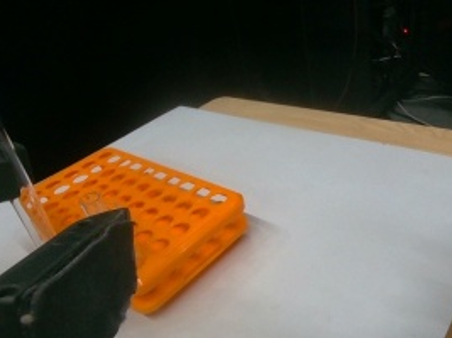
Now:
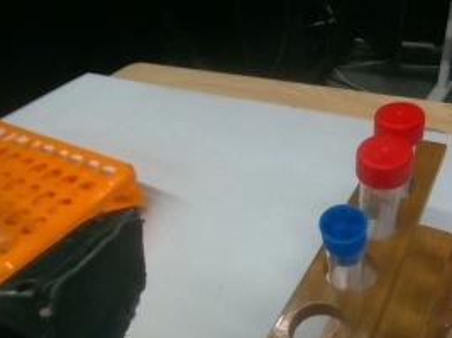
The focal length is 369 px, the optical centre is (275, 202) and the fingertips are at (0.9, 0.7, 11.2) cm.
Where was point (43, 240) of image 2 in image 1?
[167, 260]
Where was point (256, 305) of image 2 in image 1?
[365, 337]
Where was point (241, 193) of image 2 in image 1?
[340, 226]
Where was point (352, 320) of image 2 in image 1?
out of view
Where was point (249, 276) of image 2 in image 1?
[357, 308]
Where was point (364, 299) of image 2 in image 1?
out of view
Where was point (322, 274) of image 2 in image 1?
out of view
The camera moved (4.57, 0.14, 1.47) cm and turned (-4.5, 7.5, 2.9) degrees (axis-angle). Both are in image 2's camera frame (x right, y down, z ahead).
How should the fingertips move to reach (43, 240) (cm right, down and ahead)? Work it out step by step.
Match in image 1: (167, 260)
Lens distortion: small
With the camera's turn undone = (167, 260) rotated by (4.5, -7.5, -2.9) degrees = (116, 239)
Disparity in x = 116 - 43 = 73 px
Pixels from centre = 116 - 275 = -159 px
Depth = (focal length · move right - pixels from centre · move ahead) / disparity = (369 · 4.57 - (-159) · 1.47) / 73 = (1686.33 - (-233.73)) / 73 = 1920.06 / 73 = 26.3 cm
Right of the camera ≈ -16.7 cm
Down from the camera ≈ 2.8 cm
From the fingertips = (right, down, depth) - fingertips = (-16.7, 2.8, 26.3) - (0.9, 0.7, 11.2) = (-17.6, 2.1, 15.1) cm
Between the fingers? no
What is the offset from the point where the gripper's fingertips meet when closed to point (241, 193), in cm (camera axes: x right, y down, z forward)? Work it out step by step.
Match in image 1: (340, 226)
Lens distortion: small
With the camera's turn undone = (340, 226) rotated by (4.5, -7.5, -2.9) degrees = (291, 195)
Disparity in x = 291 - 241 = 50 px
Pixels from centre = 291 - 275 = 16 px
Depth = (focal length · move right - pixels from centre · move ahead) / disparity = (369 · 4.57 - 16 · 1.47) / 50 = (1686.33 - 23.52) / 50 = 1662.81 / 50 = 33.3 cm
Right of the camera = (x - centre x) · depth / focal length = (241 - 275) · 33.3 / 369 = -3.1 cm
Down from the camera = (y - centre y) · depth / focal length = (193 - 202) · 33.3 / 369 = -0.8 cm
From the fingertips = (right, down, depth) - fingertips = (-3.1, -0.8, 33.3) - (0.9, 0.7, 11.2) = (-4.0, -1.5, 22.1) cm
Between the fingers? no
